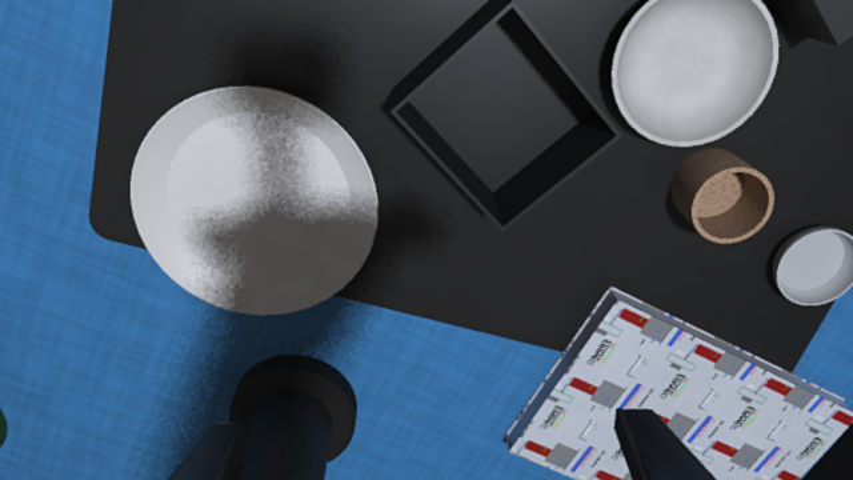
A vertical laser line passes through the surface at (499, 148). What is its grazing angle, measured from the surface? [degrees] 90
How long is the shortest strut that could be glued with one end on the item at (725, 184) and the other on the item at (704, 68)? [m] 0.013
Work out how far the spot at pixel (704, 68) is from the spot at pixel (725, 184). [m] 0.077
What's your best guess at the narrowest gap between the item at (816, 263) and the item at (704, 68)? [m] 0.096
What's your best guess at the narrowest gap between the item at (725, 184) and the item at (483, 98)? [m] 0.067
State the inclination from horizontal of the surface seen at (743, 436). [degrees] 0
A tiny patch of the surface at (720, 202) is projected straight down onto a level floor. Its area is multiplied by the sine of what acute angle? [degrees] 90
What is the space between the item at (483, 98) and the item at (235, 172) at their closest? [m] 0.036
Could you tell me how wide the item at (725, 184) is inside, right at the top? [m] 0.043
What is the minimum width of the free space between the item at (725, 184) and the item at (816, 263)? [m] 0.042
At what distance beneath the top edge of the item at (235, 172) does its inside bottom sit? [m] 0.011
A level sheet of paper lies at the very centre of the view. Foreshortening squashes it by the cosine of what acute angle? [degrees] 24
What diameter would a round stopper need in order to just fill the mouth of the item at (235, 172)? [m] 0.151
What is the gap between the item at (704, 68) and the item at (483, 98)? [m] 0.009
